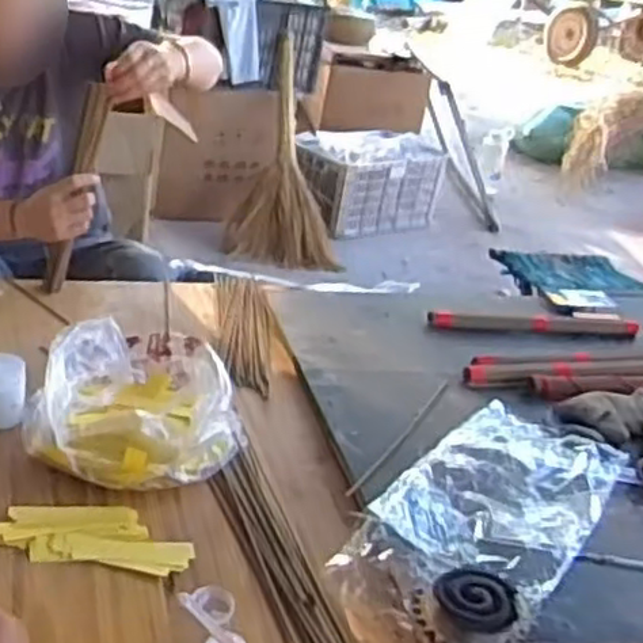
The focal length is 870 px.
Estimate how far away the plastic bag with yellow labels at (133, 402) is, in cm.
93.4
